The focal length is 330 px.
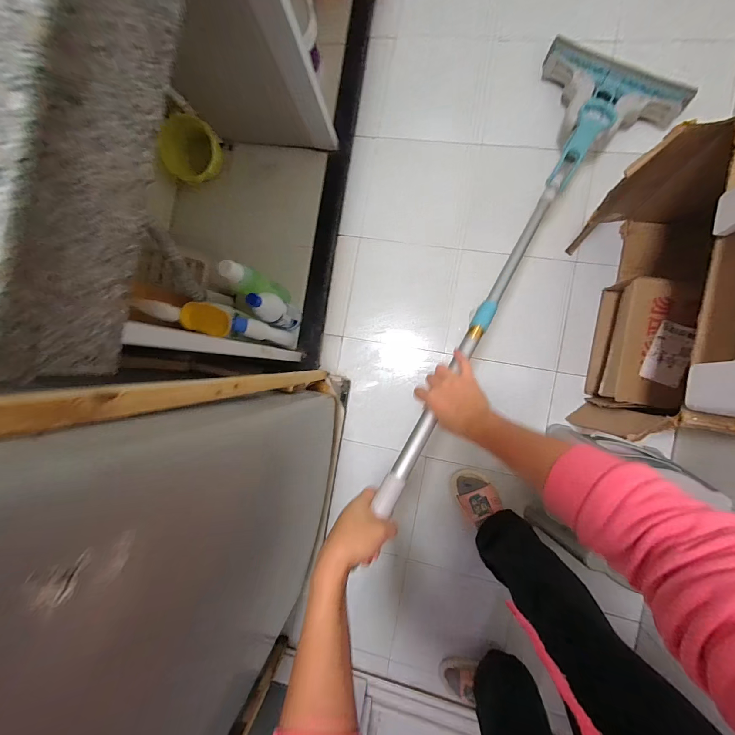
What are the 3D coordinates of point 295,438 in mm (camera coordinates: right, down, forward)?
(-147, 145, 668)

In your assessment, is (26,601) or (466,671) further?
(466,671)

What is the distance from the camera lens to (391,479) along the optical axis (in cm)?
44.1

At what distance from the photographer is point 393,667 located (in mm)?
926

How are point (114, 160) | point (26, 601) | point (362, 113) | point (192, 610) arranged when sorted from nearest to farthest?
point (26, 601) → point (114, 160) → point (192, 610) → point (362, 113)

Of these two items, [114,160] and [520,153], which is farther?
[520,153]

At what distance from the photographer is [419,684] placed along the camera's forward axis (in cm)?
90.9

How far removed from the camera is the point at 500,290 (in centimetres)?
57.3

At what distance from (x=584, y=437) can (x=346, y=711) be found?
2.321 ft

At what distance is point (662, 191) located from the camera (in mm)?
708

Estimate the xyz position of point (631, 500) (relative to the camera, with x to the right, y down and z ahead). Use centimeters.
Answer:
(20.6, 10.4, 25.6)

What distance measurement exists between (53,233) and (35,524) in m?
0.201

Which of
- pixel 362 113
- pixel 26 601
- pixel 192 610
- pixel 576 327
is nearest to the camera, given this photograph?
pixel 26 601

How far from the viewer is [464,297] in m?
0.927

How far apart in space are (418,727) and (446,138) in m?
1.619

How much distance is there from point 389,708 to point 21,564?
115.0cm

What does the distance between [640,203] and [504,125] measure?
16.35 inches

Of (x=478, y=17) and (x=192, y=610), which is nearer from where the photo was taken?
(x=192, y=610)

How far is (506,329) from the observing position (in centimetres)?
90.5

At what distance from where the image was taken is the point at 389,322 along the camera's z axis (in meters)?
0.969

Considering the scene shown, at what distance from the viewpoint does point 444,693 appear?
0.889 meters

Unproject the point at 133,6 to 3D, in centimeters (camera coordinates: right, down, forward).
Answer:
(-19.8, -30.4, 27.7)

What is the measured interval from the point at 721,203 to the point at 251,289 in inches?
33.47
